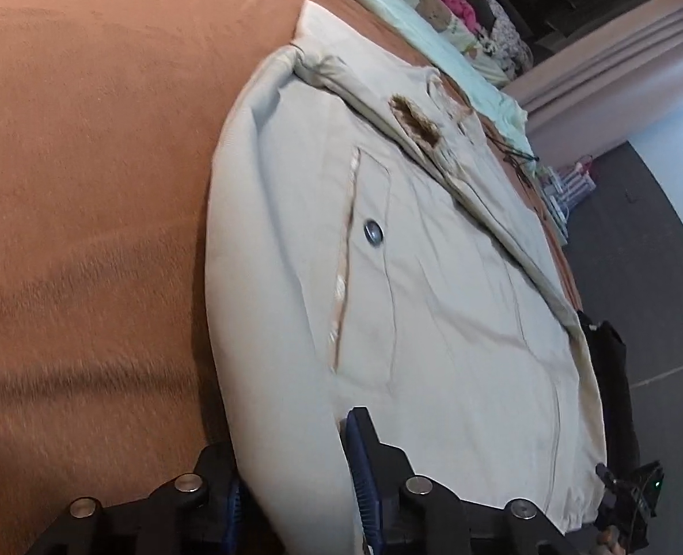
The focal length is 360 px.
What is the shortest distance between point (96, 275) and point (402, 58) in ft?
2.32

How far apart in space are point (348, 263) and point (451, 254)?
0.13 m

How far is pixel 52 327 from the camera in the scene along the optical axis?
2.59 inches

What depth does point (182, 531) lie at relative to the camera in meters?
0.05

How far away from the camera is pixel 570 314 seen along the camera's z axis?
53.0 centimetres

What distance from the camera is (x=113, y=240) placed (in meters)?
0.09

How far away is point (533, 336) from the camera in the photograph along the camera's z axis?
0.34m

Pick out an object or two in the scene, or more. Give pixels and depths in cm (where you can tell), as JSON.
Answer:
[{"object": "pale sheet", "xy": [413, 0]}, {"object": "dark garment", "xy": [614, 386]}, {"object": "cream jacket", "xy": [413, 282], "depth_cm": 19.5}, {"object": "brown bedspread", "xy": [38, 184], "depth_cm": 7.8}]

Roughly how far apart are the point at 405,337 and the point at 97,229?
137 mm

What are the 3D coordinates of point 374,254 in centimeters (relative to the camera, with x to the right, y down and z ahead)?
(1.7, -1.2, 18.1)

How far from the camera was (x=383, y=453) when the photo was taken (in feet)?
0.28

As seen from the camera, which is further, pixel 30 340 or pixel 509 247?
pixel 509 247

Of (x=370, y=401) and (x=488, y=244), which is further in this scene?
(x=488, y=244)

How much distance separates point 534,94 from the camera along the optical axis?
56.06 inches

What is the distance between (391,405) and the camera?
0.460 ft

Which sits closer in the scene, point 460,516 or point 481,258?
point 460,516

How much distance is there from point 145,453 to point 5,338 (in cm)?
4.8

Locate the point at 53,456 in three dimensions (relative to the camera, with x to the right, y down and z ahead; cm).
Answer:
(-6.7, 4.0, 5.4)
